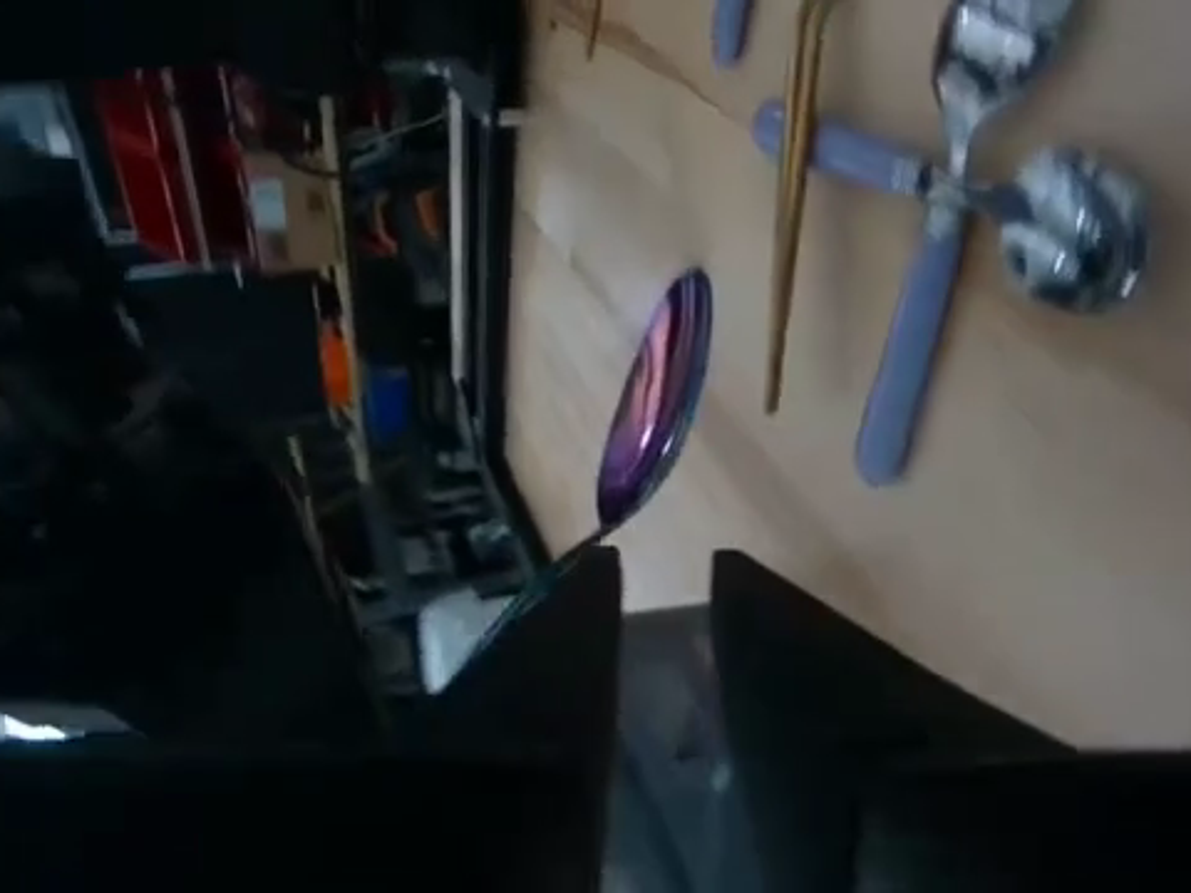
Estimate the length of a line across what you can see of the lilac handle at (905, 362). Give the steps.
Real size ~ 8.9 cm
Edge pixels: (872, 485), (948, 210)
Size in pixels = sqrt((948 - 872)**2 + (485 - 210)**2) = 285 px
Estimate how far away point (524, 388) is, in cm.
64.2
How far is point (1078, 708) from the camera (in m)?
0.21
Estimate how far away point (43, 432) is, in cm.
12.4
